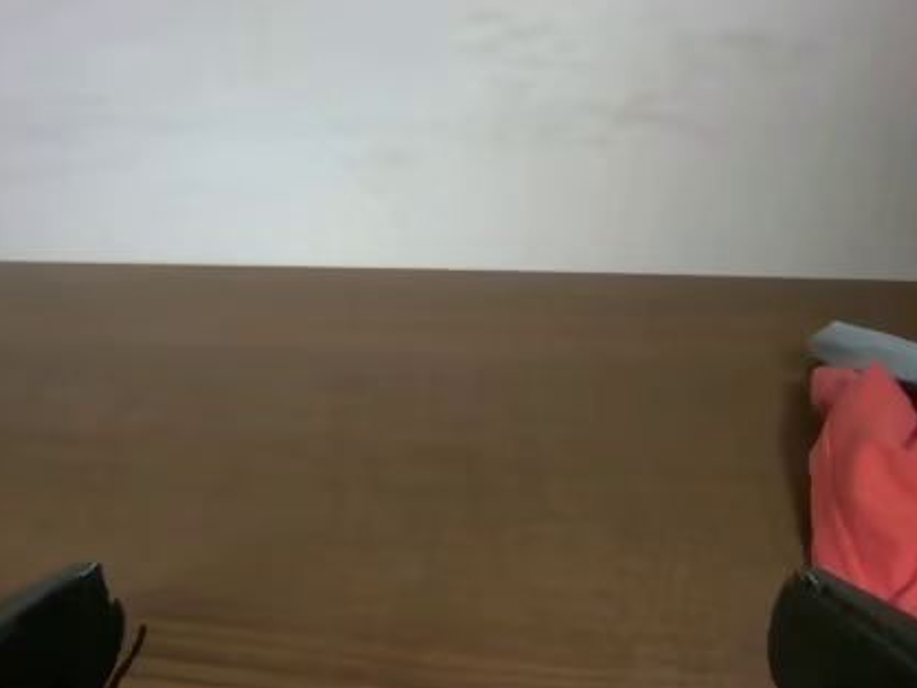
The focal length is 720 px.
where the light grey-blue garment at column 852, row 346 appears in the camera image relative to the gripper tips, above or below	above
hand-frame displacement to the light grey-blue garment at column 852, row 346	24.7 cm to the right, 11.1 cm down, 32.1 cm forward
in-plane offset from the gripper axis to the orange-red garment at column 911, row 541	20.0 cm to the right, 13.3 cm down
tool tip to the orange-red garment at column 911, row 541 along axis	17.0 cm
